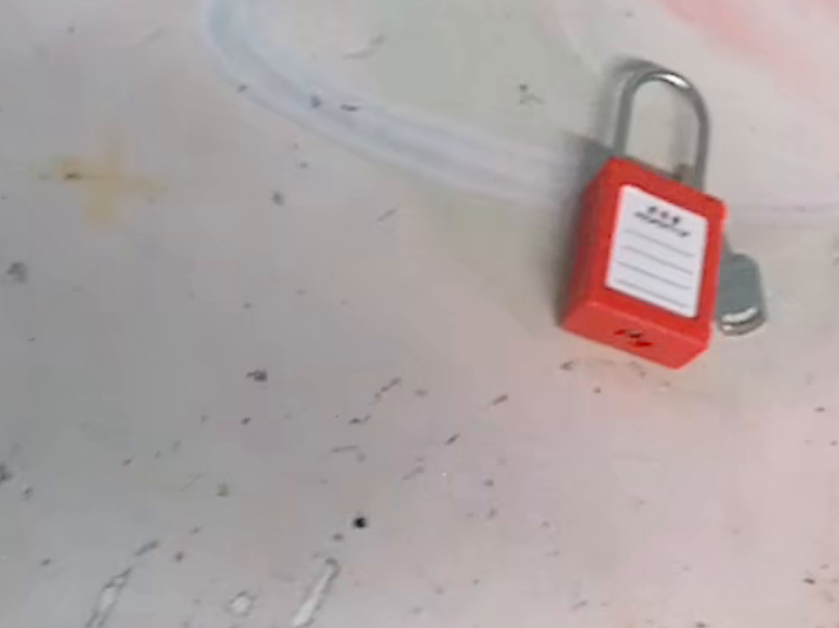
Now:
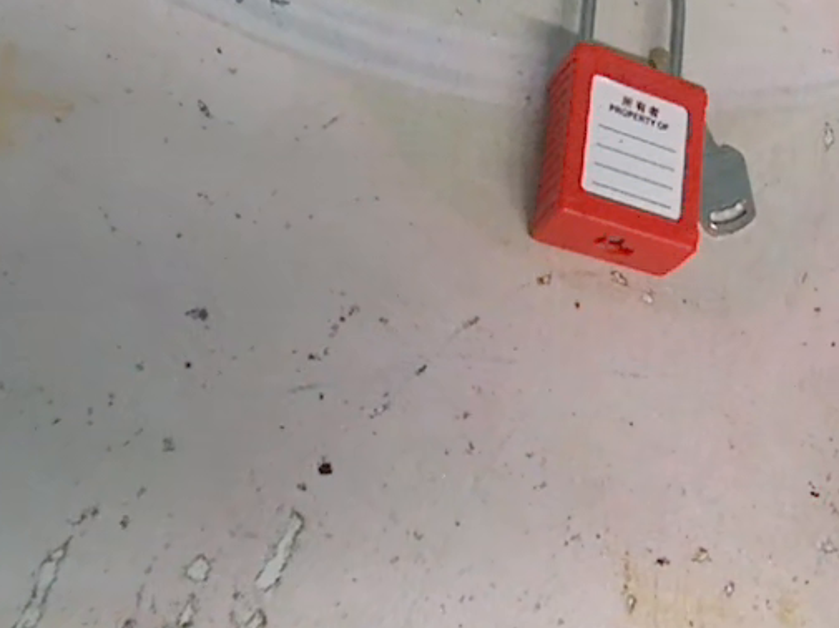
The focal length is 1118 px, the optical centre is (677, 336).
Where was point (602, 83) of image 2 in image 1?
[630, 193]
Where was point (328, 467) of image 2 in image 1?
[362, 521]
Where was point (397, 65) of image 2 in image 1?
[448, 167]
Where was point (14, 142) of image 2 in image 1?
[112, 216]
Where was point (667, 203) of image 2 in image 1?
[684, 303]
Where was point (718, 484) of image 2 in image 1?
[718, 565]
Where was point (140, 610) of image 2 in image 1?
out of view
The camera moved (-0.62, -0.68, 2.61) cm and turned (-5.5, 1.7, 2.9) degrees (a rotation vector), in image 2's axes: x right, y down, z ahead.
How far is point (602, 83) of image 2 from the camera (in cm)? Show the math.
Match in image 1: (630, 193)
Lens distortion: small, but non-square pixels can throw off triangulation
Estimated depth ≈ 28.2 cm
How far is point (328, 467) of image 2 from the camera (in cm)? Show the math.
Match in image 1: (362, 521)
Lens distortion: small, but non-square pixels can throw off triangulation
Estimated depth ≈ 24.7 cm
